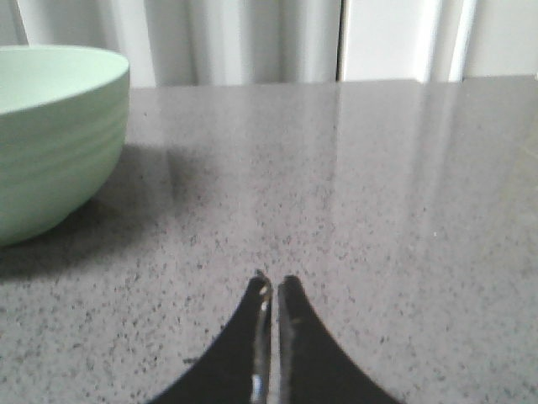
<question>Is the green bowl at <49, 168> leftward or rightward of the gripper?</question>
<answer>left</answer>
<question>What forward advance puts the fingertips level with the green bowl at <49, 168> in millimeters?</question>
<answer>111</answer>
